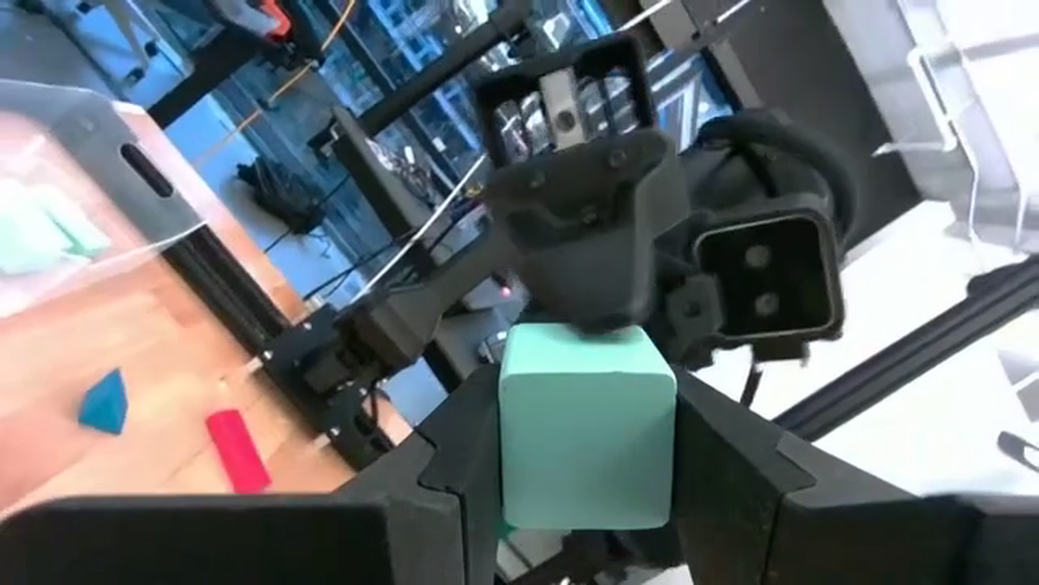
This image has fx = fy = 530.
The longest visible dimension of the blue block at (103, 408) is 0.041 m.
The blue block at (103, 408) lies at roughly 0.374 m from the camera.
